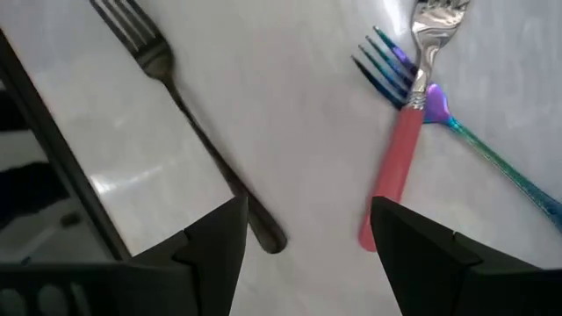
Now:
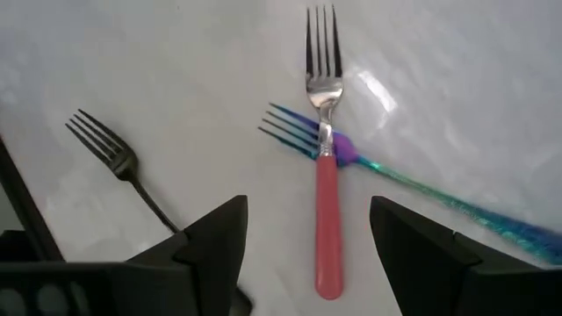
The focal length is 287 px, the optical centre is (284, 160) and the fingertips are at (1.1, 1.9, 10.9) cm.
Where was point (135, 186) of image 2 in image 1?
[169, 89]
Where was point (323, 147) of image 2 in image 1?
[414, 97]
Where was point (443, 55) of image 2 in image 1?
out of view
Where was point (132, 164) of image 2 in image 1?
[166, 63]
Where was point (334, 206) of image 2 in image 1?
[404, 165]
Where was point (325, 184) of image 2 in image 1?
[402, 140]
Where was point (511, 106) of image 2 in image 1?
out of view
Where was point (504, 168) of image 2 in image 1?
out of view
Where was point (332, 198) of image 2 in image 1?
[405, 156]
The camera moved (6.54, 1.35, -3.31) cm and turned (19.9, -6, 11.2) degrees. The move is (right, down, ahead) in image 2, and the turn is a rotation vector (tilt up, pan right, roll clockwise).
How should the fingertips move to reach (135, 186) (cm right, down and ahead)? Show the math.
Match in image 1: (169, 89)
Lens distortion: small
With the camera's turn undone = (169, 89) rotated by (-19.9, 6, -11.2) degrees = (202, 210)
Disparity in x = 202 - 135 = 67 px
Pixels from centre = 202 - 284 = -82 px
Depth = (focal length * move right - pixels from centre * move ahead) / disparity = (287 * 6.54 - (-82) * (-3.31)) / 67 = (1876.98 - 271.42) / 67 = 1605.56 / 67 = 24.0 cm
Right of the camera = (x - centre x) * depth / focal length = (135 - 284) * 24.0 / 287 = -12.5 cm
Down from the camera = (y - centre y) * depth / focal length = (186 - 160) * 24.0 / 287 = 2.2 cm
Offset = (right, down, depth) - fingertips = (-12.5, 2.2, 24.0) - (1.1, 1.9, 10.9) = (-13.6, 0.3, 13.1) cm
Would closing now pinch that exact spot? no
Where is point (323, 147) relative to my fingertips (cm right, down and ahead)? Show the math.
Match in image 1: (414, 97)
Lens distortion: small
With the camera's turn undone = (414, 97) rotated by (-19.9, 6, -11.2) degrees = (442, 169)
Disparity in x = 442 - 323 = 119 px
Pixels from centre = 442 - 284 = 158 px
Depth = (focal length * move right - pixels from centre * move ahead) / disparity = (287 * 6.54 - 158 * (-3.31)) / 119 = (1876.98 - (-522.98)) / 119 = 2399.96 / 119 = 20.2 cm
Right of the camera = (x - centre x) * depth / focal length = (323 - 284) * 20.2 / 287 = 2.7 cm
Down from the camera = (y - centre y) * depth / focal length = (147 - 160) * 20.2 / 287 = -0.9 cm
Offset = (right, down, depth) - fingertips = (2.7, -0.9, 20.2) - (1.1, 1.9, 10.9) = (1.6, -2.8, 9.3) cm
Would closing now pinch that exact spot? no
